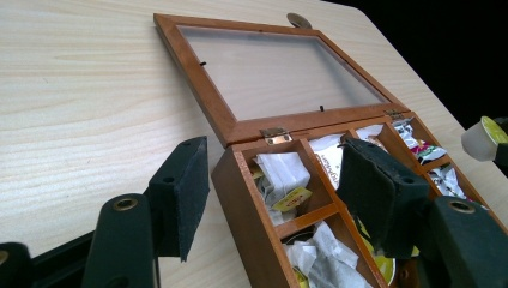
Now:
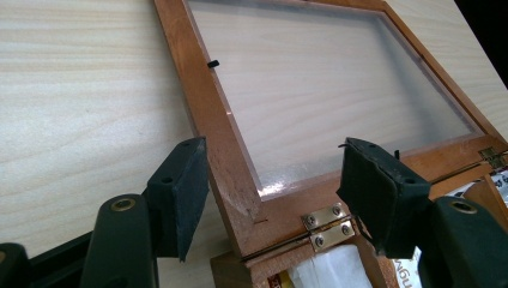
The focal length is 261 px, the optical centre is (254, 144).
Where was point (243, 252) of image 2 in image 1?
[227, 141]
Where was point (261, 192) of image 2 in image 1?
[236, 120]
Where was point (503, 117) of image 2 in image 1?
[425, 104]
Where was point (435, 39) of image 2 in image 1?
[364, 54]
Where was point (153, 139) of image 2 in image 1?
[170, 111]
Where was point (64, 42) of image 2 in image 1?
[113, 60]
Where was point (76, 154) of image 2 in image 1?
[126, 116]
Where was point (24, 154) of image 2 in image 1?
[99, 115]
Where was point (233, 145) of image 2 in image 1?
[218, 99]
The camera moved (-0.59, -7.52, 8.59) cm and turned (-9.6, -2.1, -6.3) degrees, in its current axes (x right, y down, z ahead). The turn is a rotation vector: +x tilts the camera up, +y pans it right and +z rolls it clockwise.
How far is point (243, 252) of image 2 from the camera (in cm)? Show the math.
Match in image 1: (227, 141)
Lens distortion: small
Without the rotation = (227, 141) rotated by (9.6, 2.1, 6.3) degrees = (239, 94)
Shift in y = 94 - 252 = -158 px
Pixels from centre = 94 - 144 = -50 px
Depth = (focal length · move down - pixels from centre · move ahead) / shift = (261 · (-7.52) - (-50) · 8.59) / (-158) = (-1962.72 - (-429.5)) / (-158) = -1533.22 / (-158) = 9.7 cm
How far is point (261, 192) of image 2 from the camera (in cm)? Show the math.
Match in image 1: (236, 120)
Lens distortion: small
Without the rotation = (236, 120) rotated by (9.6, 2.1, 6.3) degrees = (250, 74)
Shift in y = 74 - 192 = -118 px
Pixels from centre = 74 - 144 = -70 px
Depth = (focal length · move down - pixels from centre · move ahead) / shift = (261 · (-7.52) - (-70) · 8.59) / (-118) = (-1962.72 - (-601.3)) / (-118) = -1361.42 / (-118) = 11.5 cm
